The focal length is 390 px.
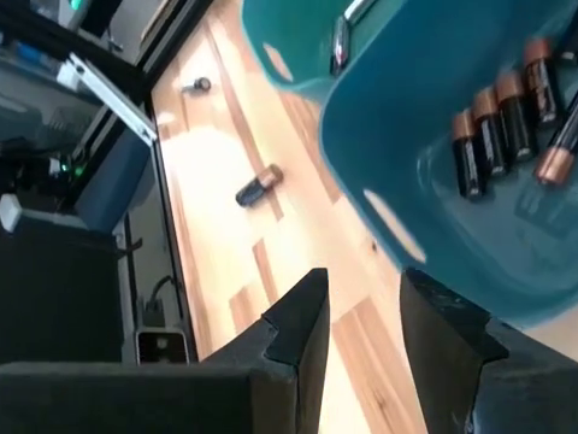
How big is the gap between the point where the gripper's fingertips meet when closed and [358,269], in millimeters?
151

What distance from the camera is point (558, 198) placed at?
178mm

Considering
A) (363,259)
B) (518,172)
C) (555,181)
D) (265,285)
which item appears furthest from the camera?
(265,285)

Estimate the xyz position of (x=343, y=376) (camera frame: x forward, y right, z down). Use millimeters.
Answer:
(241, 35, 100)

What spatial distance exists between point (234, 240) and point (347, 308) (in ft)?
0.473

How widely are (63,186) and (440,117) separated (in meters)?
0.677

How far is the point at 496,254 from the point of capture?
19.2cm

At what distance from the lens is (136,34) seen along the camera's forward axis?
0.725m

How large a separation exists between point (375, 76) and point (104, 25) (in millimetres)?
902

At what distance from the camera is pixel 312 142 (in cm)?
32.2

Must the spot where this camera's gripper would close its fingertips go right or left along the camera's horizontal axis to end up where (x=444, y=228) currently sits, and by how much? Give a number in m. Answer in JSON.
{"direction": "right", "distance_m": 0.066}

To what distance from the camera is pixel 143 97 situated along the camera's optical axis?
617mm

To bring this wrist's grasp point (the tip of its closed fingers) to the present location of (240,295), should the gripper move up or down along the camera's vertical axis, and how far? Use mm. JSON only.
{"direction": "down", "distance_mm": 47}

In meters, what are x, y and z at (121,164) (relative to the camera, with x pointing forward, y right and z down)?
(0.618, -0.252, -0.079)

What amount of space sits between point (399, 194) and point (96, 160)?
1.989 ft

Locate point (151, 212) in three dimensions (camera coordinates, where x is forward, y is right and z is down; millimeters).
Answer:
(495, -167, -5)

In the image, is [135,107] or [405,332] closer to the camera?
[405,332]

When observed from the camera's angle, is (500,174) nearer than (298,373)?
No

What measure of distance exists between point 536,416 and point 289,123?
0.328 m

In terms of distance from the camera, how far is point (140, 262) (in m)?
0.476

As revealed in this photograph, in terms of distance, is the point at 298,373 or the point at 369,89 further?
the point at 369,89

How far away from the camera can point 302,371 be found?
0.065 meters

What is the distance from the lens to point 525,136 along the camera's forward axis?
18.6 centimetres

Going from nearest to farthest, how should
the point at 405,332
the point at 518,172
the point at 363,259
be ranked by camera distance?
the point at 405,332 → the point at 518,172 → the point at 363,259

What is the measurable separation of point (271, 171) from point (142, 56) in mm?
405

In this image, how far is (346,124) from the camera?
0.666 ft

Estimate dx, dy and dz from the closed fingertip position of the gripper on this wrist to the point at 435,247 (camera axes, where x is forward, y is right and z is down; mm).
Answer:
(74, 49, -5)
